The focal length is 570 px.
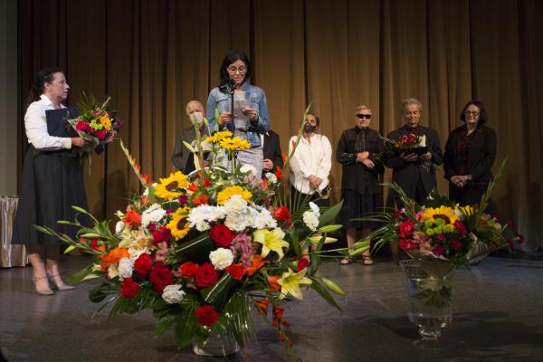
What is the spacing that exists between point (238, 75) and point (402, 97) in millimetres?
2933

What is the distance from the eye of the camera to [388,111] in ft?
19.1

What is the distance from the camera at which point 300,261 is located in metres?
1.74

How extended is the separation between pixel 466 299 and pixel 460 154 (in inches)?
77.0

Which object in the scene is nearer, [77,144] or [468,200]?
[77,144]

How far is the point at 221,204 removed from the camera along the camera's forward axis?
1.78 metres

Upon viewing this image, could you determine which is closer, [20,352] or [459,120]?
[20,352]

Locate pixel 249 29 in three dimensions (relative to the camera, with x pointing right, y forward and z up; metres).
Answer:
(-0.24, 6.19, 1.64)

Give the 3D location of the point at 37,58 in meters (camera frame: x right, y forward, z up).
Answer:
(-2.69, 6.57, 1.41)

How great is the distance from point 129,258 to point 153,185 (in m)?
0.30

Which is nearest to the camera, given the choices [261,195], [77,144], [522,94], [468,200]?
[261,195]

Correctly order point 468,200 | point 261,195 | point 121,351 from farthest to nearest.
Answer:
point 468,200, point 121,351, point 261,195

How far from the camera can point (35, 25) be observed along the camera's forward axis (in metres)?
6.56

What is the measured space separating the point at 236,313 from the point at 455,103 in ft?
15.4

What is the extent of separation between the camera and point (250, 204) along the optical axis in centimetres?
183

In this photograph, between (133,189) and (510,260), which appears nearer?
(510,260)

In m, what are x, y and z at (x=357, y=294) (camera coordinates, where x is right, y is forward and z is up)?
(0.53, 3.49, -0.70)

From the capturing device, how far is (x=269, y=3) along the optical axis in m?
6.13

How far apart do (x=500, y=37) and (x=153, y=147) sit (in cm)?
383

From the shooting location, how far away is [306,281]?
170cm

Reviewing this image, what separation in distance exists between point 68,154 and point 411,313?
95.4 inches

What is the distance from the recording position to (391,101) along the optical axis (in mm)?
5836

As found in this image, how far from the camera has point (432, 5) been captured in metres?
5.86
